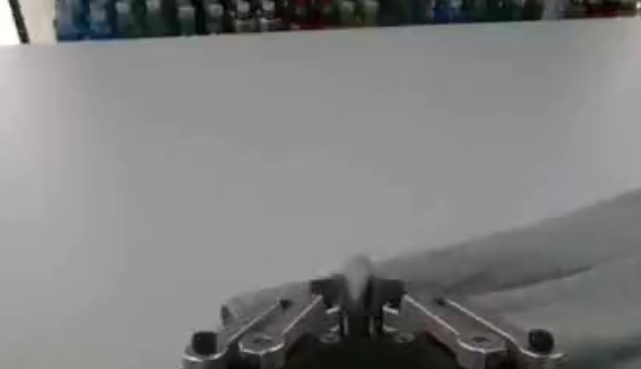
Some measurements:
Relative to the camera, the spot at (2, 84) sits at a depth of 48.2 cm.
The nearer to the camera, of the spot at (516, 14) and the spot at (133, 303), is the spot at (133, 303).
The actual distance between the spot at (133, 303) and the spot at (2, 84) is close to 32.3 cm.
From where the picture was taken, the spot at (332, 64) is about 55.1 cm away.
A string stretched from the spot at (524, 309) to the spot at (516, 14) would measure 145.6 cm.
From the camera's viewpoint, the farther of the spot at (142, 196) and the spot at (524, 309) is the spot at (142, 196).
